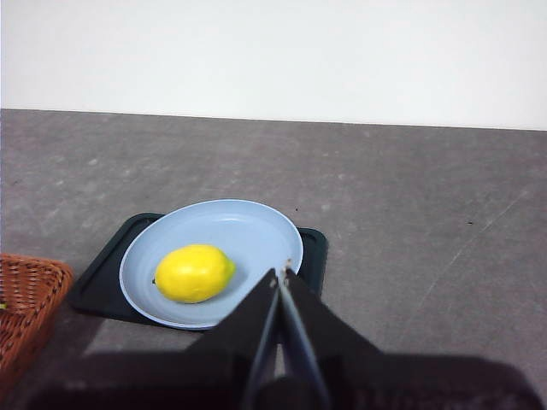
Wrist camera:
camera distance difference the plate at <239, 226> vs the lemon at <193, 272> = 4.7 inches
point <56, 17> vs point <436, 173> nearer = Point <436, 173>
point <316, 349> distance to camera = 3.1 inches
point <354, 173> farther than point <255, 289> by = 19.9 inches
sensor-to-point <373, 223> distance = 20.3 inches
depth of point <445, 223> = 20.0 inches
